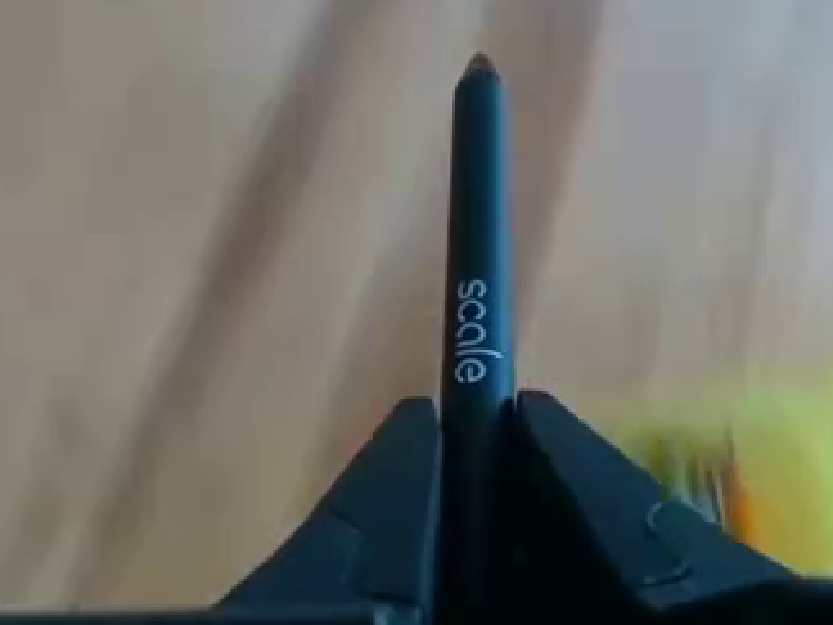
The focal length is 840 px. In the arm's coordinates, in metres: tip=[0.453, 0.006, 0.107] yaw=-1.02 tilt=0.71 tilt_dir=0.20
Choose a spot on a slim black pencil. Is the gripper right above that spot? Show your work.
Slim black pencil: at (479, 286)
Spot straight below the gripper: (308, 484)
Error right in the image ≈ 0.000 m
Error up in the image ≈ 0.017 m
Image right, in the arm's axes = (cos(yaw), sin(yaw)) = (cos(-1.02), sin(-1.02)) = (0.523, -0.852)
Image up, in the arm's axes = (-sin(yaw), cos(yaw)) = (0.852, 0.523)
Move = error right * image right + error up * image up = 0.000 * (0.523, -0.852) + 0.017 * (0.852, 0.523) = (0.014, 0.009) m
Target = tip + move = (0.453, 0.006) + (0.014, 0.009) = (0.467, 0.015) m
Length of the move = sqrt(0.014^2 + 0.009^2) = 0.017 m
Lined up (within 0.02 m)? 0.017 < 0.02, so yes
